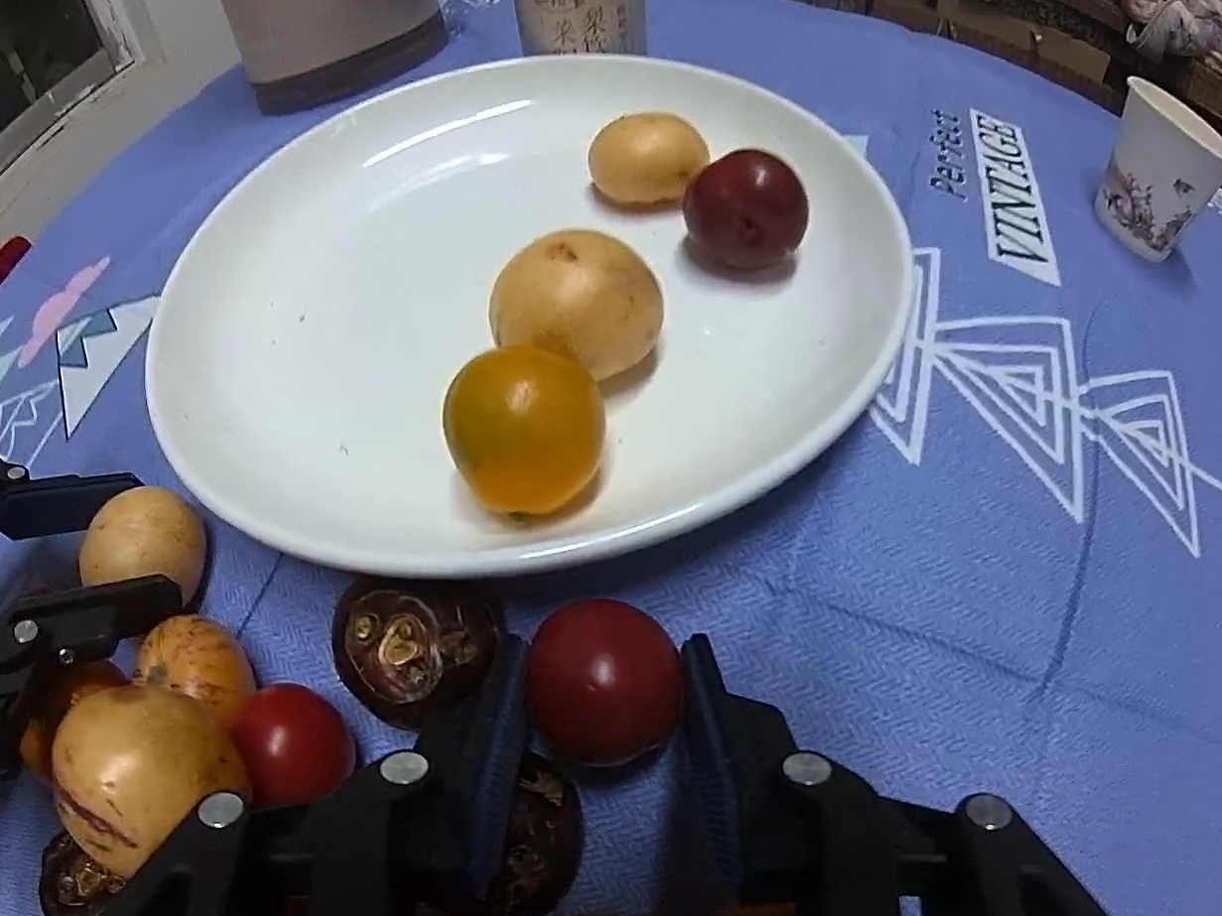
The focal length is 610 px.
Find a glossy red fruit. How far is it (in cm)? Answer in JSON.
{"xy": [604, 680], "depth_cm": 10.6}
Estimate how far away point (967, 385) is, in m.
0.17
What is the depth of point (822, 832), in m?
0.06
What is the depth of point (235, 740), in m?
0.11
